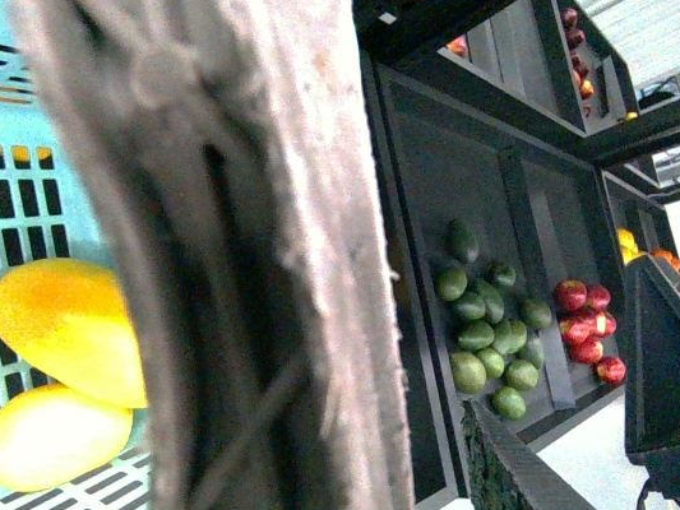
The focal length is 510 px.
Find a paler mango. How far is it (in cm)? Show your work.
Pixel: (47, 437)
Opposite edges: (31, 492), (70, 388)
Size in pixels = sqrt((70 - 31)**2 + (492 - 388)**2) = 111 px
Physical size ~ 5.6 cm
Depth = focal length * physical size / size in pixels = 510 * 5.6 / 111 = 25.7 cm
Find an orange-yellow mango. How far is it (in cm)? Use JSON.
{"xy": [65, 325], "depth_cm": 25.0}
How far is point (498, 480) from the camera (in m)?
0.082
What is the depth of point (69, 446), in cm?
26.4
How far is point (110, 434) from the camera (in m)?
0.279
